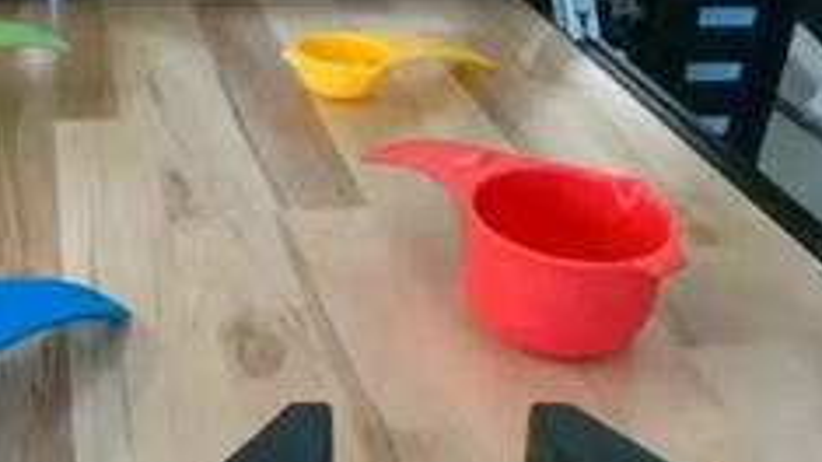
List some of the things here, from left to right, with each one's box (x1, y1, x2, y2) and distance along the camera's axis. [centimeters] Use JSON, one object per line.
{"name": "yellow measuring cup", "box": [283, 32, 497, 98], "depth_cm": 61.0}
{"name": "red measuring cup", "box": [364, 140, 686, 360], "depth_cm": 38.2}

